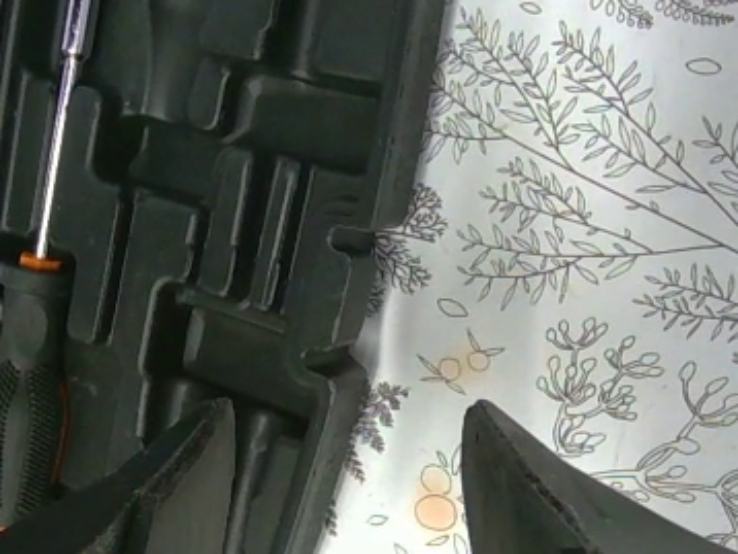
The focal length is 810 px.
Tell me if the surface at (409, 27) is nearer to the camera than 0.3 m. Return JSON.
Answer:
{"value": true}
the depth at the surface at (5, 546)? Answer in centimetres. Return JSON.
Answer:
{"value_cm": 8.0}
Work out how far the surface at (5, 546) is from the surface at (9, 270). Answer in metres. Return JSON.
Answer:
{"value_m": 0.198}
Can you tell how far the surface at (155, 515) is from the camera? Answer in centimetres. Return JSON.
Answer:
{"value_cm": 9.1}
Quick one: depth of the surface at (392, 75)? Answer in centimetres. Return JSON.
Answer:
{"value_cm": 20.2}
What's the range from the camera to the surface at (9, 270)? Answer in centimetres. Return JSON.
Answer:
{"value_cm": 25.9}
